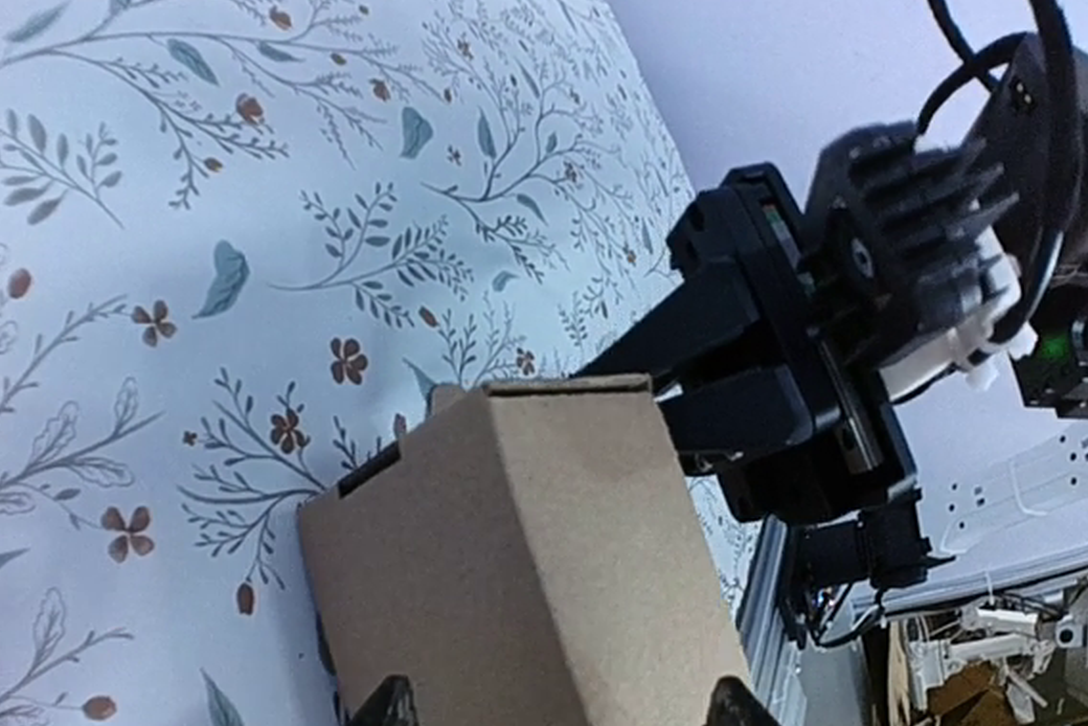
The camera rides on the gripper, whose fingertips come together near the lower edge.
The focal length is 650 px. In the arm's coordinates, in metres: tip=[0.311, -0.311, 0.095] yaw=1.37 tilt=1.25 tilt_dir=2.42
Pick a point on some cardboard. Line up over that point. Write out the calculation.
Cardboard: pixel (518, 562)
Spot straight below the gripper: (246, 691)
Offset right in the image ≈ 0.000 m
Offset up in the image ≈ 0.025 m
Image right, in the arm's axes = (cos(yaw), sin(yaw)) = (cos(1.37), sin(1.37)) = (0.199, 0.980)
Image up, in the arm's axes = (-sin(yaw), cos(yaw)) = (-0.980, 0.199)
Move = offset right × image right + offset up × image up = 0.000 × (0.199, 0.980) + 0.025 × (-0.980, 0.199) = (-0.025, 0.005) m
New position = tip + move = (0.311, -0.311) + (-0.025, 0.005) = (0.286, -0.306) m
Distance to move = √((-0.025)² + 0.005²) = 0.025 m
Already lined up (within 0.02 m)? 0.025 ≥ 0.02, so no
